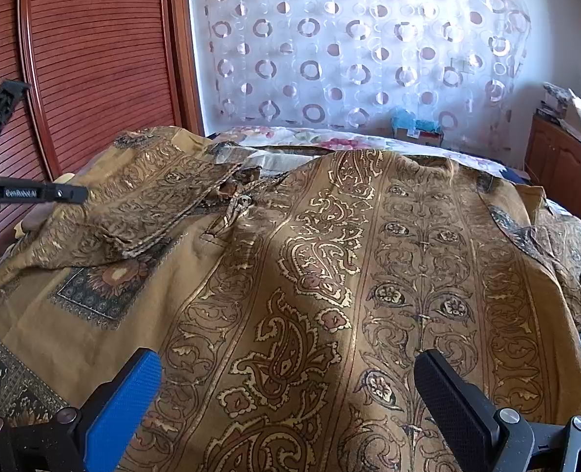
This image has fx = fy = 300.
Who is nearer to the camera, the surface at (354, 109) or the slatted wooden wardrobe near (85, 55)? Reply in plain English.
Of the surface at (354, 109) and the slatted wooden wardrobe near (85, 55), the camera is closer to the slatted wooden wardrobe near (85, 55).
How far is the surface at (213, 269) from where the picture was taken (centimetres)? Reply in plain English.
The distance from the camera to the surface at (213, 269) is 21.3 centimetres.
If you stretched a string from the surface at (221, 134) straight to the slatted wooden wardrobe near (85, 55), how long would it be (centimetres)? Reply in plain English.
Measured in 3D, the distance from the surface at (221, 134) to the slatted wooden wardrobe near (85, 55) is 75.8 centimetres.
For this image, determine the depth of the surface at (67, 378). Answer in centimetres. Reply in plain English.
The distance from the camera to the surface at (67, 378) is 13.3 centimetres.
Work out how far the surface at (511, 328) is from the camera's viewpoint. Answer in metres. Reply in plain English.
The surface at (511, 328) sits 0.148 metres from the camera.
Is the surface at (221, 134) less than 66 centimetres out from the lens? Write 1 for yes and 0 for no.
0
